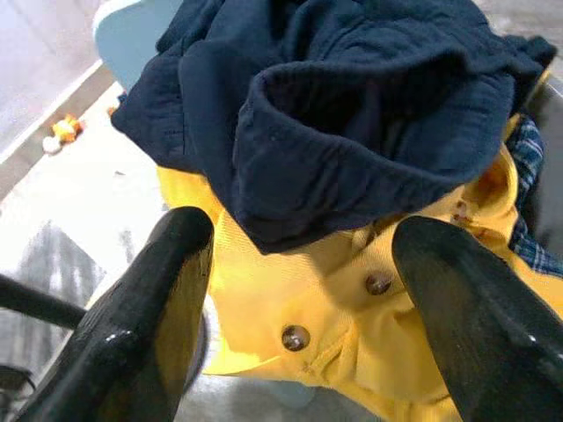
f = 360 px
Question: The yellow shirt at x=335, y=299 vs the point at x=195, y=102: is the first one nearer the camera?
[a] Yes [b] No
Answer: b

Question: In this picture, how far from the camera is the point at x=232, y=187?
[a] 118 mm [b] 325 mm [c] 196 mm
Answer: a

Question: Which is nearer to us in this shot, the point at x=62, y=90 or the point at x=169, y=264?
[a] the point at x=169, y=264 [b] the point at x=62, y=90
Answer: a

